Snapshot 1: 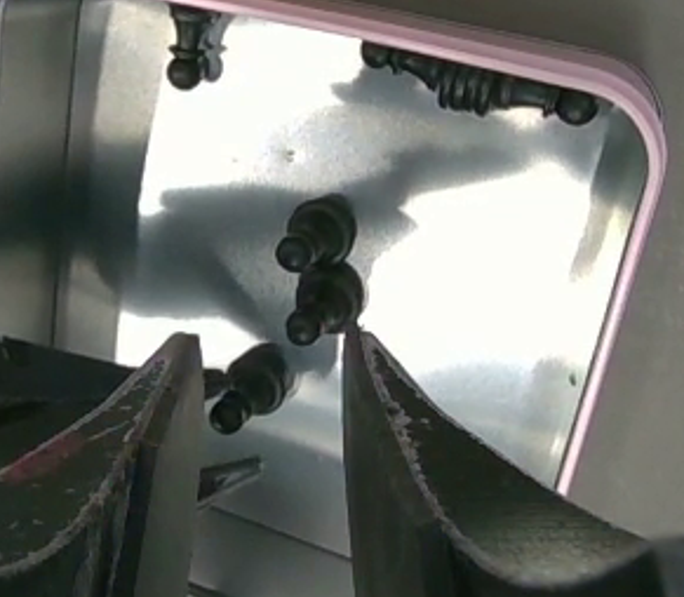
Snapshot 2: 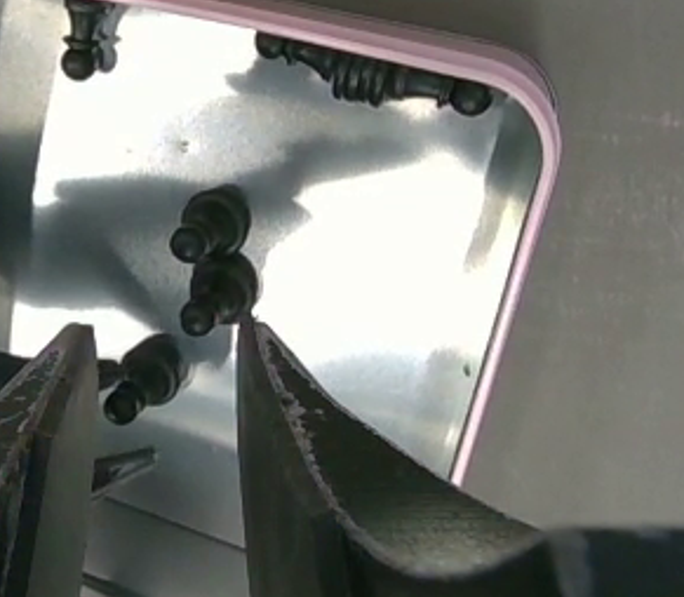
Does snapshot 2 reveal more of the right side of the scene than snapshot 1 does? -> Yes
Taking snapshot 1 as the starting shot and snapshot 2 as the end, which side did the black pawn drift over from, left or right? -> Right
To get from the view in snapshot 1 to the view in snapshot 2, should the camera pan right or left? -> Right
